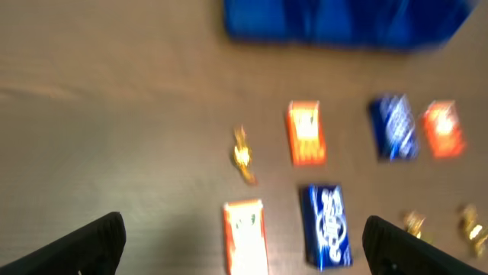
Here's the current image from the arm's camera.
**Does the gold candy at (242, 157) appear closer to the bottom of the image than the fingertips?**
no

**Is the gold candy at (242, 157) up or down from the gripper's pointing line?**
down

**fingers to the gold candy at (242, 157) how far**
about 6.5 inches

